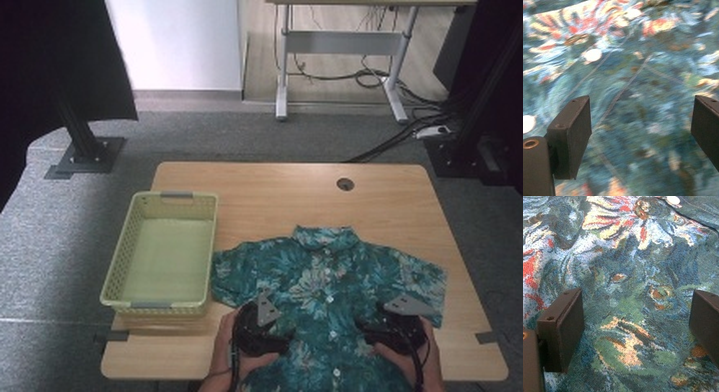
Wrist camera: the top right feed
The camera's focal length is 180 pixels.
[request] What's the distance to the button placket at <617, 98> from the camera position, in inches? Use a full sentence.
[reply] Seen from the camera, the button placket at <617, 98> lies at a depth of 5.4 in.
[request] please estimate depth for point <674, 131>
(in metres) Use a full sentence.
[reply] Looking through the camera, point <674, 131> is about 0.119 m away.
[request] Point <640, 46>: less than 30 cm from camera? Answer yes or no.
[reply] Yes
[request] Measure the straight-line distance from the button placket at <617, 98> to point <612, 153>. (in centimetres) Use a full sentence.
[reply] The vector from the button placket at <617, 98> to point <612, 153> has a length of 4.2 cm.
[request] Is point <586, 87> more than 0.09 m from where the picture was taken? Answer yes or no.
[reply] Yes
